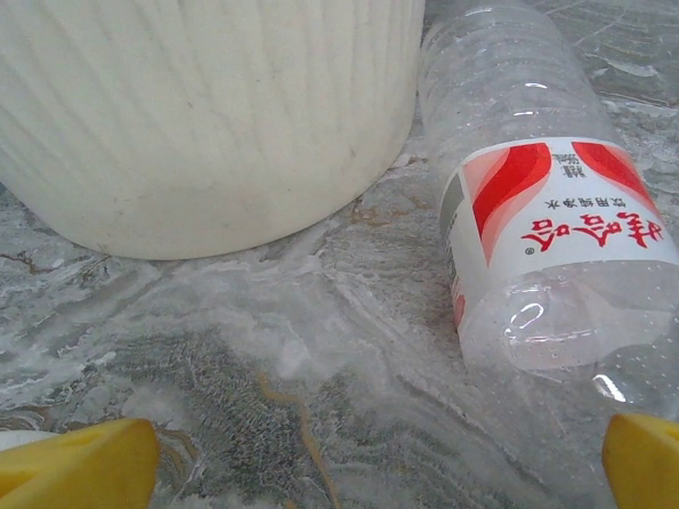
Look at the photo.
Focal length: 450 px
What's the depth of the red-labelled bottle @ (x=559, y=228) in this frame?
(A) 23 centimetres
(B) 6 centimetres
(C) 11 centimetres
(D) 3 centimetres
(C) 11 centimetres
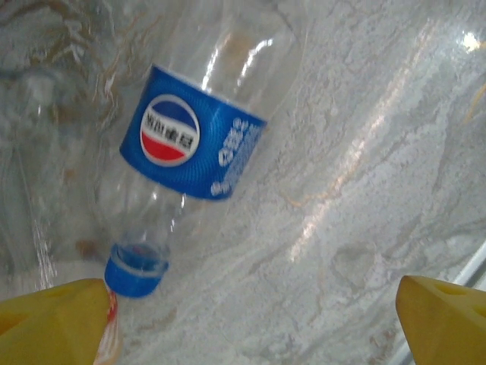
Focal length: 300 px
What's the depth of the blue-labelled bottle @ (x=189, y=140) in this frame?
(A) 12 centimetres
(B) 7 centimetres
(A) 12 centimetres
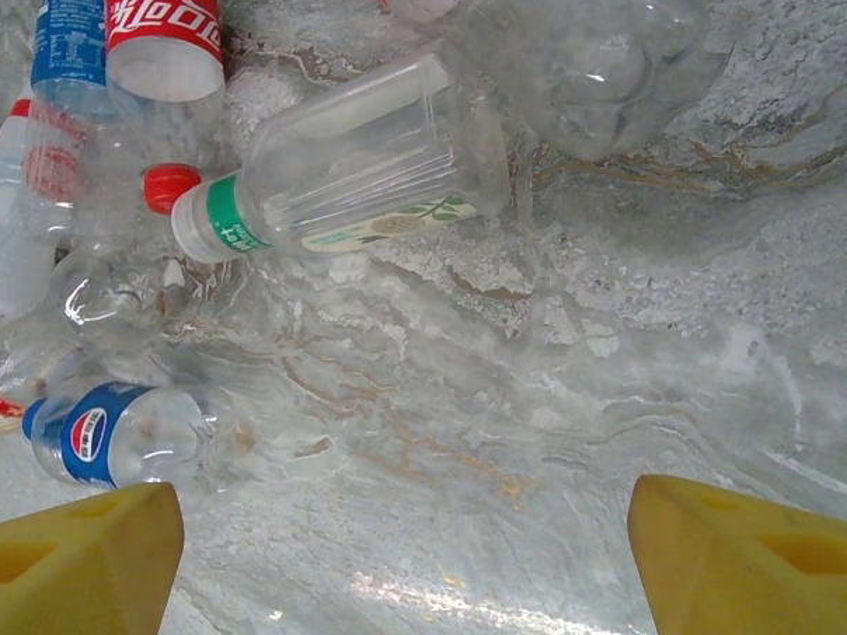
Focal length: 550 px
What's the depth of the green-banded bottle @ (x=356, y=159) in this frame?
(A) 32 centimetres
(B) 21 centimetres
(B) 21 centimetres
